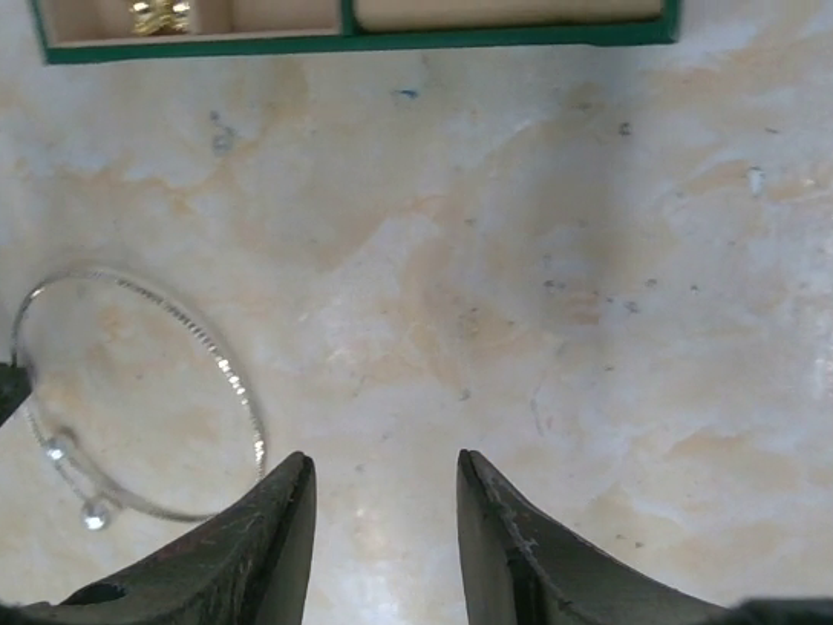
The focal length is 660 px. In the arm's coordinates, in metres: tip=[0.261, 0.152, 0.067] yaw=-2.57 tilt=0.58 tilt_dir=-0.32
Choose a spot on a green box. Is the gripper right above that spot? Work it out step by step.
Green box: pixel (643, 31)
Going straight down, the gripper lands at: (458, 372)
Offset right in the image ≈ 0.041 m
Offset up in the image ≈ 0.088 m
Image right, in the arm's axes = (cos(yaw), sin(yaw)) = (cos(-2.57), sin(-2.57)) = (-0.841, -0.541)
Image up, in the arm's axes = (-sin(yaw), cos(yaw)) = (0.541, -0.841)
Move = offset right × image right + offset up × image up = 0.041 × (-0.841, -0.541) + 0.088 × (0.541, -0.841) = (0.013, -0.096) m
Goal = tip + move = (0.261, 0.152) + (0.013, -0.096) = (0.274, 0.056) m
Length of the move = √(0.013² + (-0.096)²) = 0.097 m
Lined up (within 0.02 m)? 0.097 ≥ 0.02, so no
